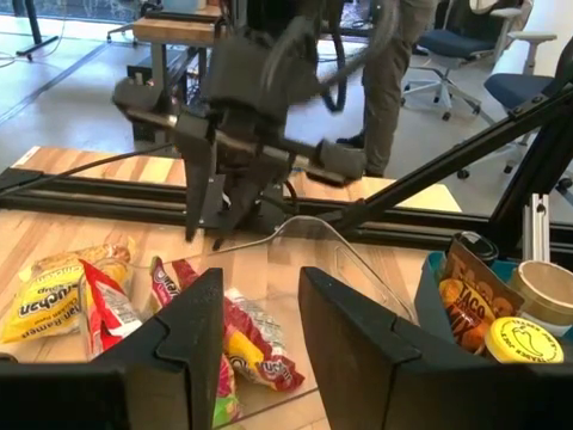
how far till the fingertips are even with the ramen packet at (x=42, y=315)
8.7 in.
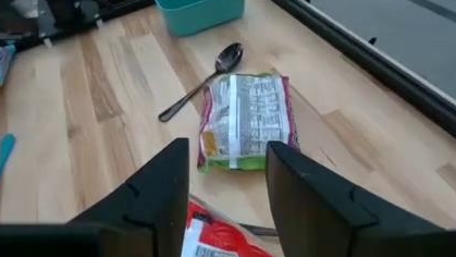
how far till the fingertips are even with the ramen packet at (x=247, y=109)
10.6 in.
